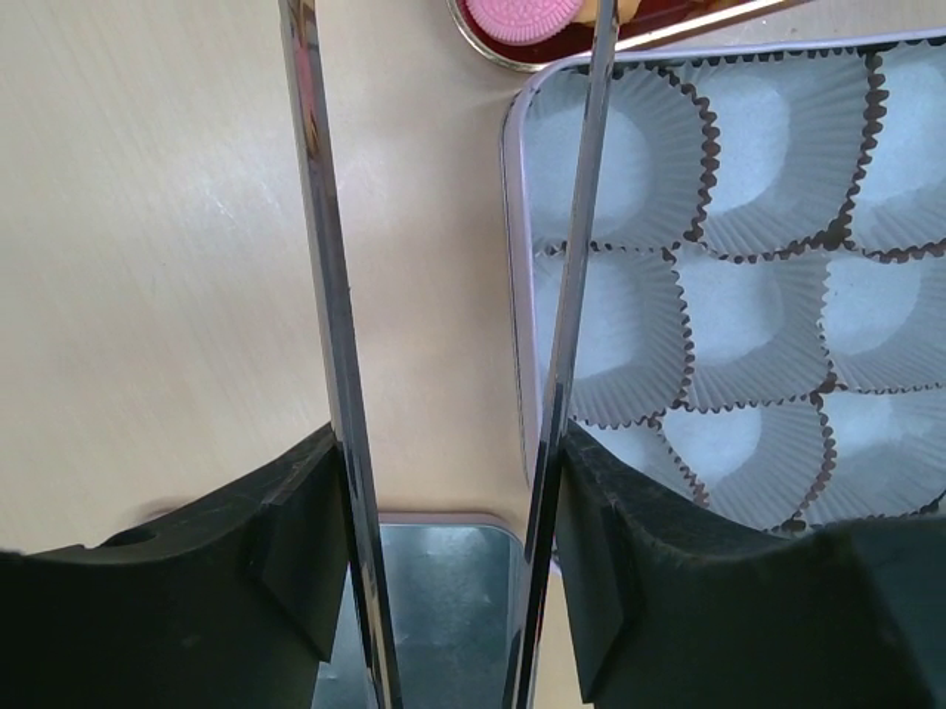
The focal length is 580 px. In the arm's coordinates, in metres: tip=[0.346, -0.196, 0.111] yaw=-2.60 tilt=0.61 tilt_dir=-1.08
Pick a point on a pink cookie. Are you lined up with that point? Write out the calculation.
Pink cookie: pixel (534, 28)
Spot straight below the gripper: (455, 338)
Gap right in the picture ≈ 0.027 m
Gap up in the picture ≈ 0.109 m
Picture right, in the arm's axes = (cos(yaw), sin(yaw)) = (cos(-2.60), sin(-2.60)) = (-0.857, -0.516)
Picture up, in the arm's axes = (-sin(yaw), cos(yaw)) = (0.516, -0.857)
Move = gap right × picture right + gap up × picture up = 0.027 × (-0.857, -0.516) + 0.109 × (0.516, -0.857) = (0.033, -0.107) m
Goal = tip + move = (0.346, -0.196) + (0.033, -0.107) = (0.379, -0.303) m
Distance to move = √(0.033² + (-0.107)²) = 0.112 m
Lined up (within 0.02 m)? 0.112 ≥ 0.02, so no
